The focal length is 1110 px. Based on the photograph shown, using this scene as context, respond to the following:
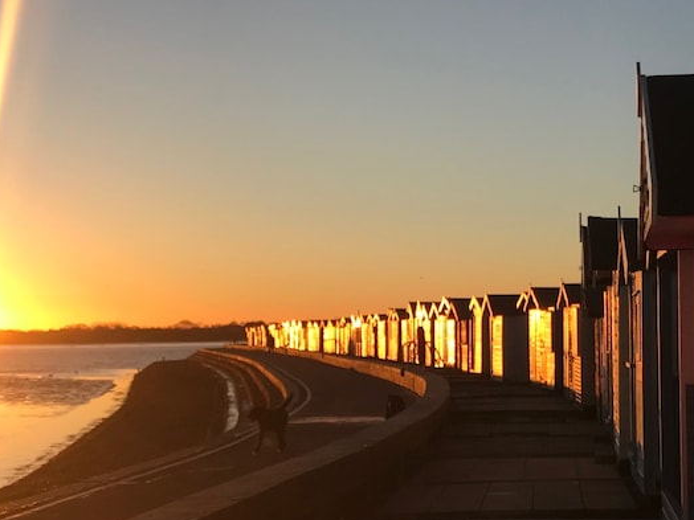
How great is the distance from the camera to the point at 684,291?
973cm

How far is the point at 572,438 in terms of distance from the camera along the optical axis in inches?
808

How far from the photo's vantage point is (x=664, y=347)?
36.9ft

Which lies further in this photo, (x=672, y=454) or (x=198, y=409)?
(x=198, y=409)

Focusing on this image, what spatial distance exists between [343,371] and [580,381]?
122ft

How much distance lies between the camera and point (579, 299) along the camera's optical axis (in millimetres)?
28746

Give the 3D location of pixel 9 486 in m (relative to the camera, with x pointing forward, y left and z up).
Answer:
(29.04, 8.29, -5.68)

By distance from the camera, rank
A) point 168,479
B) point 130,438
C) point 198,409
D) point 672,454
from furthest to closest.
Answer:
point 198,409 > point 130,438 > point 168,479 > point 672,454

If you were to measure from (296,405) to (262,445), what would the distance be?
15.3 metres

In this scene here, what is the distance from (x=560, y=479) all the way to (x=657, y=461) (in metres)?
3.18

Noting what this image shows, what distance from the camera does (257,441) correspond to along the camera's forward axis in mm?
23529

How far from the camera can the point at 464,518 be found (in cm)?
1224

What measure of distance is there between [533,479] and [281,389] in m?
36.0

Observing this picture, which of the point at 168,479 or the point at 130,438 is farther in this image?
the point at 130,438

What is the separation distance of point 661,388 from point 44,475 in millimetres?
22324

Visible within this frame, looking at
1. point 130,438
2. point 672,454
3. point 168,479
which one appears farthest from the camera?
point 130,438

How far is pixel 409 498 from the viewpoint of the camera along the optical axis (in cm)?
1396

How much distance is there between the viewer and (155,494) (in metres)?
15.9

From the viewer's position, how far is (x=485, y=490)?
46.8 feet

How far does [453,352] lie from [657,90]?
166 ft

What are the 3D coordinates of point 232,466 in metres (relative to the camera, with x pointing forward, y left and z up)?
(19.20, 1.90, -3.52)

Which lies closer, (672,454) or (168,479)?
(672,454)

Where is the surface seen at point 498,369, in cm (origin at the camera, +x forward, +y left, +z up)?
(4486, -619, -450)
